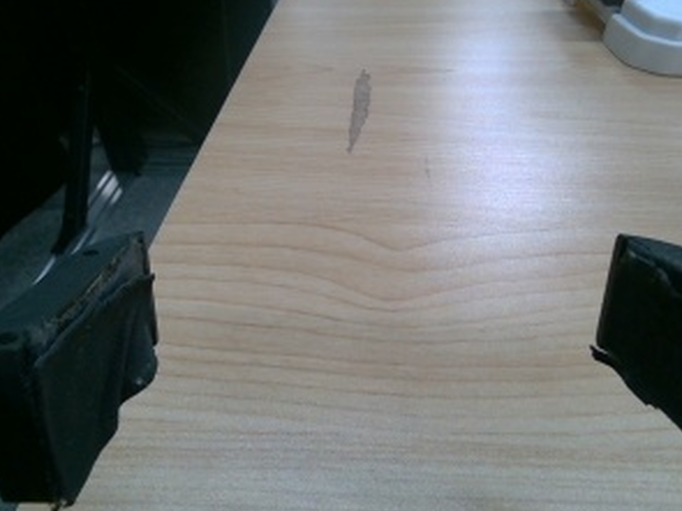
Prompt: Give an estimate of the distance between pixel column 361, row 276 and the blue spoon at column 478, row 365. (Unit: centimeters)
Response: Not in view.

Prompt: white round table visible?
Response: Nope.

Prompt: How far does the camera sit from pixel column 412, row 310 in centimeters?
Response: 16.3 centimeters.

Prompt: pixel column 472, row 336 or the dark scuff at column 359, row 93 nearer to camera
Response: Pixel column 472, row 336.

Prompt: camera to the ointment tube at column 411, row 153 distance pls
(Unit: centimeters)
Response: No ointment tube in this image.

